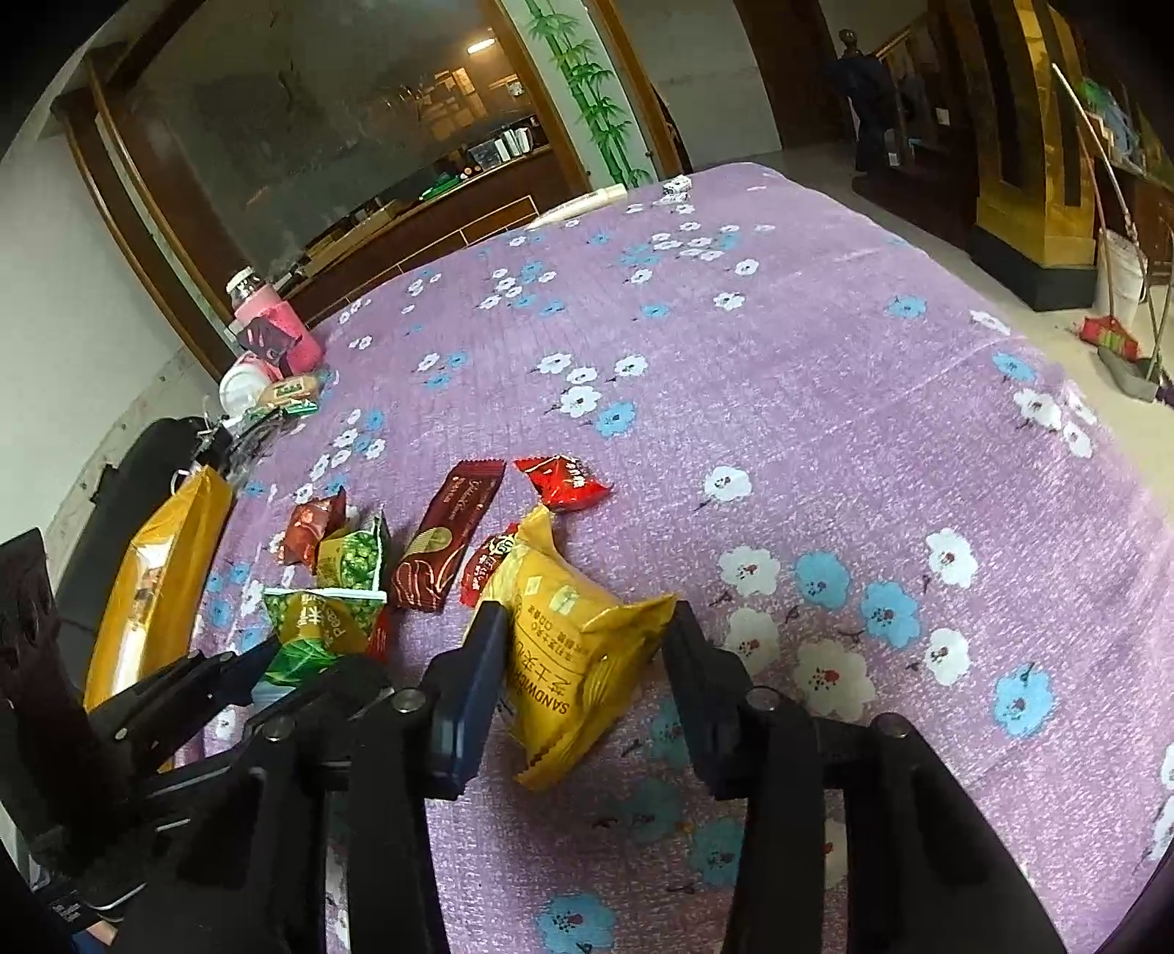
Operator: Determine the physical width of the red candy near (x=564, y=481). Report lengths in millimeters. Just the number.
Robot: 22
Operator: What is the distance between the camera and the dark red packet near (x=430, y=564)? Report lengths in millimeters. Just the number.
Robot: 184
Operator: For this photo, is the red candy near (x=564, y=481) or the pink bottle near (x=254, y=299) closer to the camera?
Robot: red candy
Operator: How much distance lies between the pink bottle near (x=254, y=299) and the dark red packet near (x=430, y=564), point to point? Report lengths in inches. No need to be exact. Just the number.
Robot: 22
